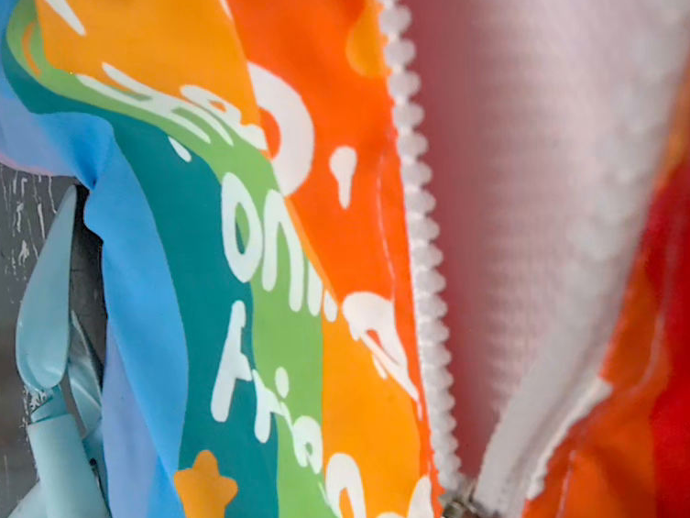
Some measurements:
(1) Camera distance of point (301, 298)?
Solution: It's about 150 mm away.
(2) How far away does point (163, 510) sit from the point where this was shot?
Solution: The depth is 211 mm.
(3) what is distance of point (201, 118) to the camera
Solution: Roughly 156 mm from the viewpoint.
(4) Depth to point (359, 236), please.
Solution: About 113 mm.
